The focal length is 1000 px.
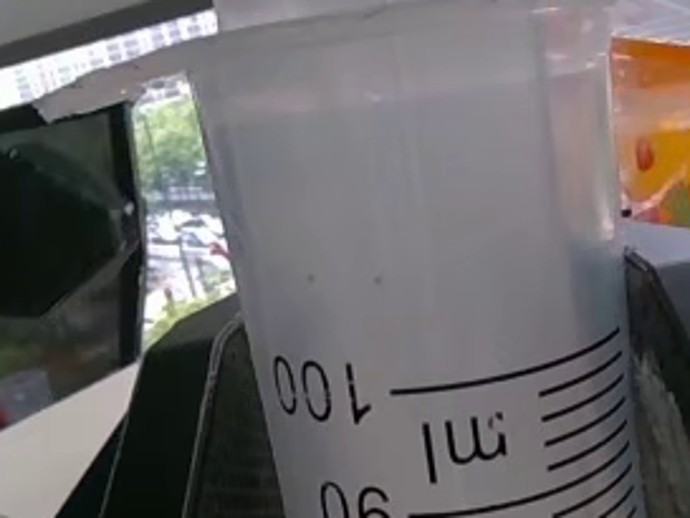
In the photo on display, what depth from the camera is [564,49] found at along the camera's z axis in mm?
75

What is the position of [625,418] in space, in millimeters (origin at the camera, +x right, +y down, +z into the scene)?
(23, 13, 84)

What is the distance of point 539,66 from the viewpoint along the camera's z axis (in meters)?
0.074

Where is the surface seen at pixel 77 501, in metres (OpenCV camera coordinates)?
(-0.019, 0.017, 0.071)

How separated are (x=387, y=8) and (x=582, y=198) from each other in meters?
0.022

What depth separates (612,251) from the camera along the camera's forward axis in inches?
3.20

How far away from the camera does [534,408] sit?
3.08 inches

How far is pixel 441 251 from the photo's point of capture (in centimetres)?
7.5

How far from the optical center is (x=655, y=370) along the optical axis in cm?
8.0

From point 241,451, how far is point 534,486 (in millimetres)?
24

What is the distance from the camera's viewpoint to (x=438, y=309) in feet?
0.248

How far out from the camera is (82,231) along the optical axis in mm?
182

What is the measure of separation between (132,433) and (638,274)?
4.3 cm

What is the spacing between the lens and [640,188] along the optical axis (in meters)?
0.349

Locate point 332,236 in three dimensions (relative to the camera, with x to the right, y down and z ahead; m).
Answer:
(-0.001, -0.002, 0.076)
